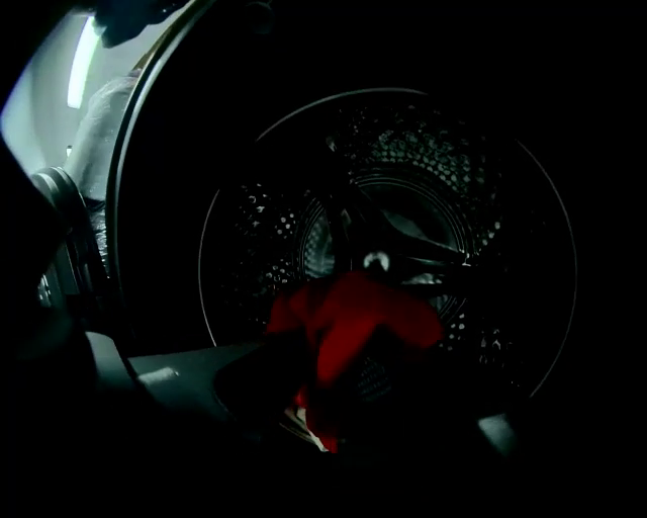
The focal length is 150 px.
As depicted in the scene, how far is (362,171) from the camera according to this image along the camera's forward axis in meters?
0.37

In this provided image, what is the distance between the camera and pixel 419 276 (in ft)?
1.20

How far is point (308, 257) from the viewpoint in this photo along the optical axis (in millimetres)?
495

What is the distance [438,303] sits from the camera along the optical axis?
0.34 metres

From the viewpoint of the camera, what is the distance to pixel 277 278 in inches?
16.71

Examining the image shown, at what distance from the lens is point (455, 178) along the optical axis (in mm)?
242

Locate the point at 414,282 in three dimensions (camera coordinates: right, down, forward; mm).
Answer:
(248, 81, 369)

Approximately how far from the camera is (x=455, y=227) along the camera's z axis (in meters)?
0.30

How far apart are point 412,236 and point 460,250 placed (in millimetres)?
131

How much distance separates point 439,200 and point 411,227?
9.9cm

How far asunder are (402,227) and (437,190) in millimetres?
126

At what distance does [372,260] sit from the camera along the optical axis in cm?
44.2

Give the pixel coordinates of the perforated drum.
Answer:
[445,173]

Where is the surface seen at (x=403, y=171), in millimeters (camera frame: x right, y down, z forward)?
(202, -201, 327)

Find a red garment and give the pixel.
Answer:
[359,315]

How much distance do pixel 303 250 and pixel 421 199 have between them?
14.61 inches
